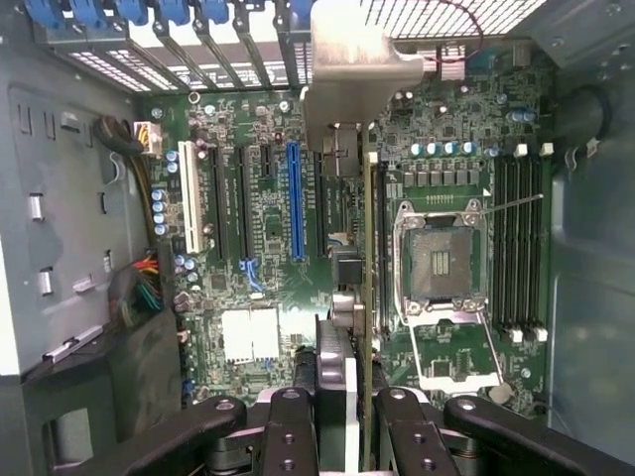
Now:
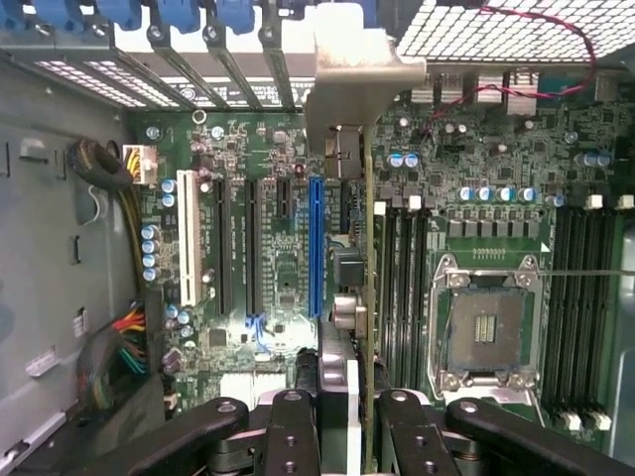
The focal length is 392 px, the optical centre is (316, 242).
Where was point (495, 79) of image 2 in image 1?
[430, 52]
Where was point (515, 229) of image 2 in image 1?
[459, 177]
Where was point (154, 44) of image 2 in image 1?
[158, 34]
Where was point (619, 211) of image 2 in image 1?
[543, 157]
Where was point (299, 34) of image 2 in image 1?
[264, 24]
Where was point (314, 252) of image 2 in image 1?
[294, 205]
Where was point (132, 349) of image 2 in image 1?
[149, 286]
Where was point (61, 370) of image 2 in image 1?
[97, 293]
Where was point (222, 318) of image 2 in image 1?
[221, 264]
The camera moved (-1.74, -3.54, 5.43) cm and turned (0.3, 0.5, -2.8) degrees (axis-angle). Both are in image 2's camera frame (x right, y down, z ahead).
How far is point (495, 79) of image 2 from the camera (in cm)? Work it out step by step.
In image 1: (430, 52)
Lens distortion: small
Corrected for the turn = (430, 52) rotated by (-0.3, -0.5, 2.8) degrees = (435, 61)
Shift in x = 435 − 495 = -60 px
Pixels from centre = 435 − 316 = 119 px
Depth = (focal length × move right − pixels from centre × move ahead) / shift = (392 × (-1.74) − 119 × 5.43) / (-60) = (-682.08 − 646.17) / (-60) = -1328.25 / (-60) = 22.1 cm
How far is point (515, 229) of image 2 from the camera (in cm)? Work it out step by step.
In image 1: (459, 177)
Lens distortion: small
Corrected for the turn = (459, 177) rotated by (-0.3, -0.5, 2.8) degrees = (458, 186)
Shift in x = 458 − 515 = -57 px
Pixels from centre = 458 − 316 = 142 px
Depth = (focal length × move right − pixels from centre × move ahead) / shift = (392 × (-1.74) − 142 × 5.43) / (-57) = (-682.08 − 771.06) / (-57) = -1453.14 / (-57) = 25.5 cm
